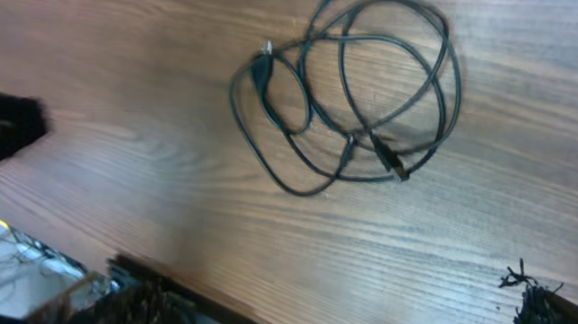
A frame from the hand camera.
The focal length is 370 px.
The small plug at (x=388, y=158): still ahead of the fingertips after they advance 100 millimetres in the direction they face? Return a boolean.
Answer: true
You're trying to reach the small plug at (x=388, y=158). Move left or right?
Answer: right
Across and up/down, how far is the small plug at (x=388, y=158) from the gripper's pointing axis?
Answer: 35 millimetres right, 45 millimetres down
